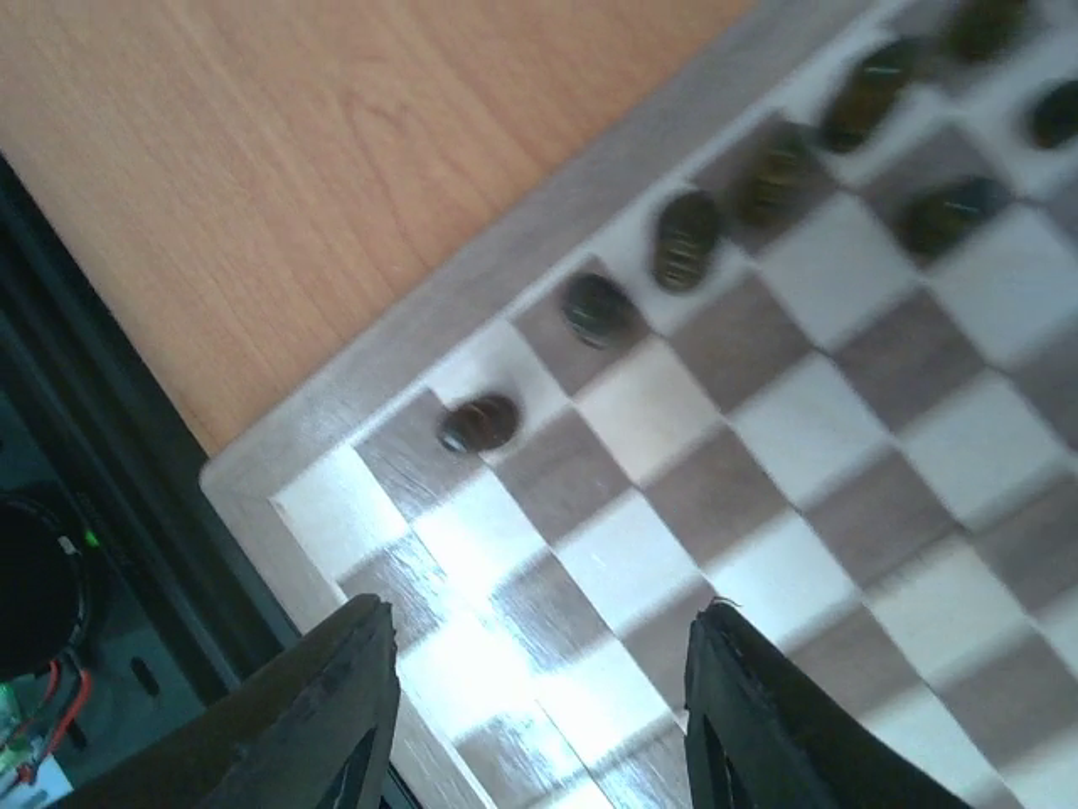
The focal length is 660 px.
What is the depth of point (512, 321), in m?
0.189
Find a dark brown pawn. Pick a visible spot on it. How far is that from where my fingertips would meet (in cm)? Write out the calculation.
Where the fingertips would meet: at (546, 637), depth: about 9.5 cm
Dark brown pawn: at (484, 422), depth: about 15.7 cm
Ahead = object depth - fingertip depth = 15.7 - 9.5 = 6.2 cm
Right of the fingertips: about -1.4 cm
Down from the fingertips: about -2.9 cm
Total distance = sqrt(ahead^2 + right^2 + down^2) = sqrt(6.2^2 + (-1.4)^2 + (-2.9)^2) = 7.0 cm
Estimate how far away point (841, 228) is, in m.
0.172
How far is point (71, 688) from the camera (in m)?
0.240
